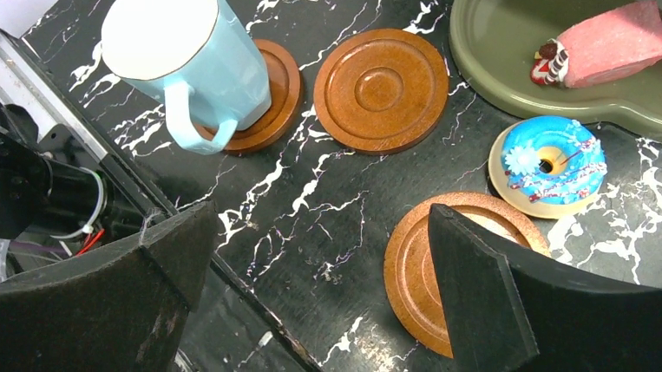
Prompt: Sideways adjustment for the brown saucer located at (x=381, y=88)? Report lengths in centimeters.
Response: Roughly 4.4 centimeters to the right.

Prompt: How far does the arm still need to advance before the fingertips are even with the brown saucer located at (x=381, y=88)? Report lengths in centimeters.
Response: 16.5 centimeters forward.

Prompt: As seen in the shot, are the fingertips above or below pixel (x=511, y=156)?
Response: The fingertips appear below pixel (x=511, y=156) in the shot.

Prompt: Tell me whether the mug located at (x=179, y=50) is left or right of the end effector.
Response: Left, no doubt.

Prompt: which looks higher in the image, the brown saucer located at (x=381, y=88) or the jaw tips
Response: The brown saucer located at (x=381, y=88) is higher in the image.

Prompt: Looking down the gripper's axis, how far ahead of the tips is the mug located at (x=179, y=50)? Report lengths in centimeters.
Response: 11.3 centimeters more.

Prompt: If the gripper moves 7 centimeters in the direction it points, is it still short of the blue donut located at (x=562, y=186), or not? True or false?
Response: False

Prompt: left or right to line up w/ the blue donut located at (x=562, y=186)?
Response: Right, I think.

